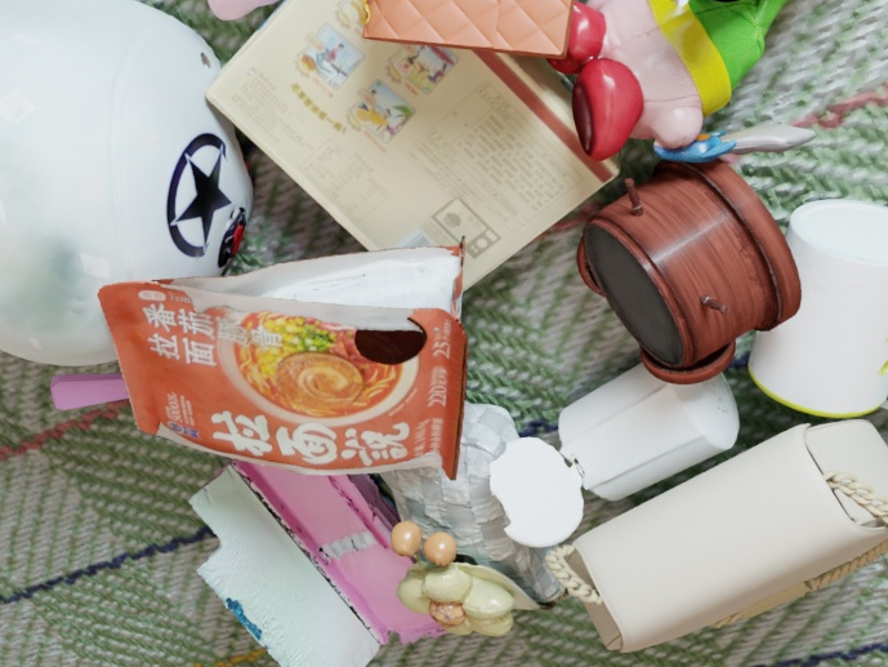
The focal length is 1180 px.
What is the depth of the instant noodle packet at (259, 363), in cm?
75.3
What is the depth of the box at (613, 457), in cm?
77.6
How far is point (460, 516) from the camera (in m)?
0.80
